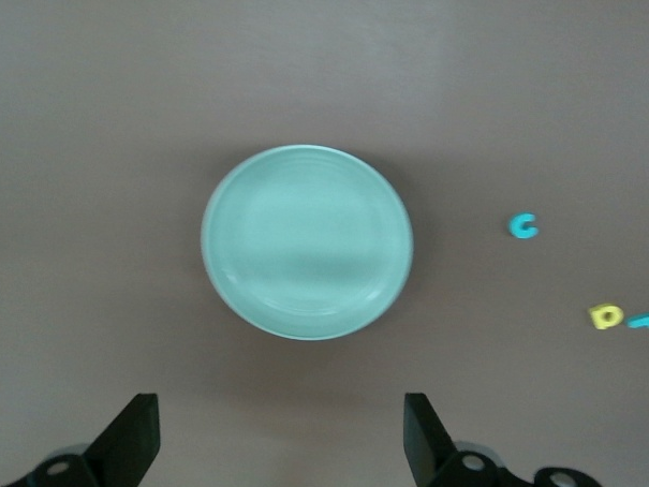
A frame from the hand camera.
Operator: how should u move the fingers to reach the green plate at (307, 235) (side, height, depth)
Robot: Should be 0.3 inches right, 1.9 inches up and 10.1 inches forward.
